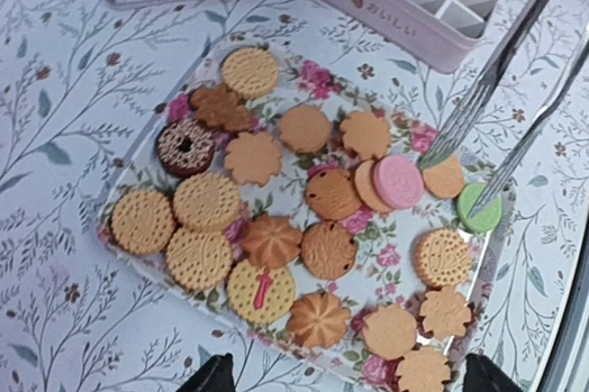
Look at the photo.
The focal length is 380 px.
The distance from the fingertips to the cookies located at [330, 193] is 19.7 cm.
